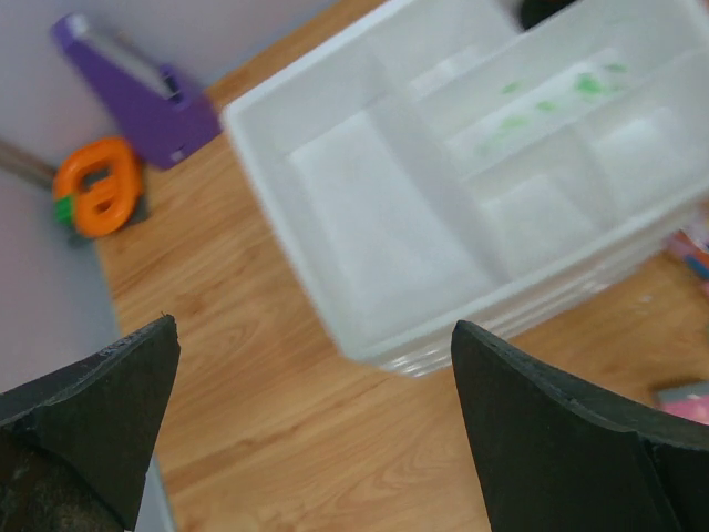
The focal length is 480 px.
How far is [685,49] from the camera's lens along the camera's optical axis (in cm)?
24.7

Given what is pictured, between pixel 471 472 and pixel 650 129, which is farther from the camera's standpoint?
pixel 471 472

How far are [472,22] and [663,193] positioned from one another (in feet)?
0.477

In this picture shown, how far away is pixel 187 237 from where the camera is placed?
0.587 metres

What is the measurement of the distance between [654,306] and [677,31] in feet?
0.881

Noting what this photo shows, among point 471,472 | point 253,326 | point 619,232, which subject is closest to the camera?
point 619,232

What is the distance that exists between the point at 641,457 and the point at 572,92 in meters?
0.279

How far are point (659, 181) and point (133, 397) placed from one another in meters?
0.281

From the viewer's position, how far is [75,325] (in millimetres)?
578

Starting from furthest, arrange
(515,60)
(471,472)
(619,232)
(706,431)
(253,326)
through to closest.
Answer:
(253,326) → (471,472) → (515,60) → (619,232) → (706,431)

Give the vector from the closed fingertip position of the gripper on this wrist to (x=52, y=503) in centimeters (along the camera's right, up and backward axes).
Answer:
(-3.6, -2.0, 7.6)

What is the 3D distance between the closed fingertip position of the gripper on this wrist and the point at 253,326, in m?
0.402

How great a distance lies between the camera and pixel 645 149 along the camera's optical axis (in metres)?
0.276

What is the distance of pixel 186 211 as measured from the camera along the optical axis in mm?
598

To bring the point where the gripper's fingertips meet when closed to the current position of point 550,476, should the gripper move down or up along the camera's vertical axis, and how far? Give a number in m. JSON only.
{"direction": "down", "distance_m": 0.020}

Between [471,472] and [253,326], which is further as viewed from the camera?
[253,326]

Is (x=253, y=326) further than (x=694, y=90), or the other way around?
(x=253, y=326)

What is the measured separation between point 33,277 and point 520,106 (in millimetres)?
559

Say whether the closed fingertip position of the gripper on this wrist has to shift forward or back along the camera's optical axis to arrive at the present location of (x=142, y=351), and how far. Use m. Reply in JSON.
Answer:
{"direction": "back", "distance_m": 0.036}

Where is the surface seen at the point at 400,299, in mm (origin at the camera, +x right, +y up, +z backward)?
(27, -20, -290)

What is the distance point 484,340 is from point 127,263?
0.580m

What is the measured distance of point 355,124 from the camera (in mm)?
329

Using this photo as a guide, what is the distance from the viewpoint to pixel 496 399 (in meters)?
0.114

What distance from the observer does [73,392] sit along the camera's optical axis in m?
0.082

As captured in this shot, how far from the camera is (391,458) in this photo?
46.2cm

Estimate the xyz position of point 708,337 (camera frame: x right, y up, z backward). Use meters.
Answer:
(0.298, -0.061, -0.424)

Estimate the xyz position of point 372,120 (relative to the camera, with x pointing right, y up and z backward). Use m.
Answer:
(0.012, 0.098, -0.325)
